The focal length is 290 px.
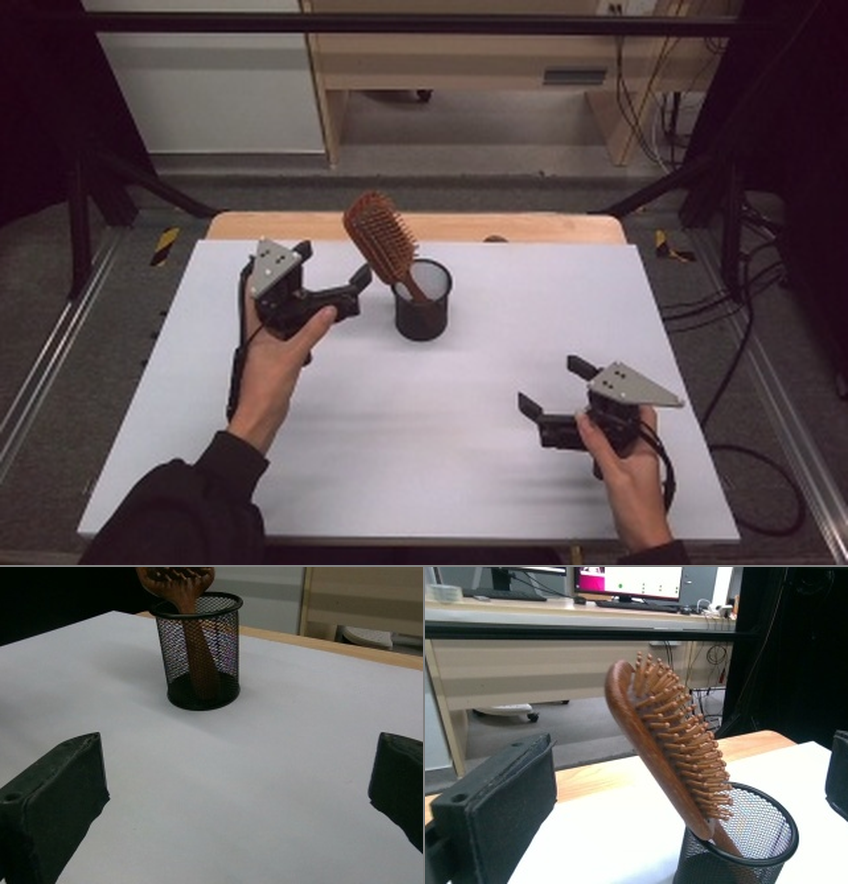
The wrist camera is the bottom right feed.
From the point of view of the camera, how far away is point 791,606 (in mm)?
1250

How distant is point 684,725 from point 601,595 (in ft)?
5.24

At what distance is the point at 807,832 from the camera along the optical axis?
13.34 inches

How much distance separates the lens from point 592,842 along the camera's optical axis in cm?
31.4

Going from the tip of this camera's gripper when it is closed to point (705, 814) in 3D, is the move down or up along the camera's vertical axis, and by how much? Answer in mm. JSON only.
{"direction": "down", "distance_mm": 48}

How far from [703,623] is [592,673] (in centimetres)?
63.8

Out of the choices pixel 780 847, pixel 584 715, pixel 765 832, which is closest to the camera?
pixel 780 847

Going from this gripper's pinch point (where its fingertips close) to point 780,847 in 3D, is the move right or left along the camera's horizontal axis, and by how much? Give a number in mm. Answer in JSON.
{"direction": "right", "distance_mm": 93}

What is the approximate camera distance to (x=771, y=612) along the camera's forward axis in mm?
1237

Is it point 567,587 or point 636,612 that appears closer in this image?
point 636,612

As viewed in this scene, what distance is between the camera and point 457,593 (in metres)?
1.08

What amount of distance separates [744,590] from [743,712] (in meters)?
0.58

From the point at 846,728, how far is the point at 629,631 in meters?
1.03

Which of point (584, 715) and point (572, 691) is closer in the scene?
point (572, 691)

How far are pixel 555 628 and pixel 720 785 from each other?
918 mm

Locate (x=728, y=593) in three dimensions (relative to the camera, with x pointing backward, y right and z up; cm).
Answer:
(-466.0, 153.7, 220.0)

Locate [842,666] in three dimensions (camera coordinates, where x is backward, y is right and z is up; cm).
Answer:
(-117.3, 89.8, 25.8)

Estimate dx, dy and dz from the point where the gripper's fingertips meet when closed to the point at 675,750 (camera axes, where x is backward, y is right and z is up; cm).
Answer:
(-4.6, 0.3, -0.6)

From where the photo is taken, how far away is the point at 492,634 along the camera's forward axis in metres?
0.90

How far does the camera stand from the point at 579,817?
1.136ft

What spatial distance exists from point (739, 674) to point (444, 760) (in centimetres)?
142.4

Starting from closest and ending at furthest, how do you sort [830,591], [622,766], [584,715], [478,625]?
[622,766]
[478,625]
[830,591]
[584,715]

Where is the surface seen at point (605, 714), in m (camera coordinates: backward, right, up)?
(-2.044, -0.213, 0.079)

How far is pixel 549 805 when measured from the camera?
3.60 inches

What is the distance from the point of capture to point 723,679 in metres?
1.74

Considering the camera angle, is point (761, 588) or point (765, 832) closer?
point (765, 832)

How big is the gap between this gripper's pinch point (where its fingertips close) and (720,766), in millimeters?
78
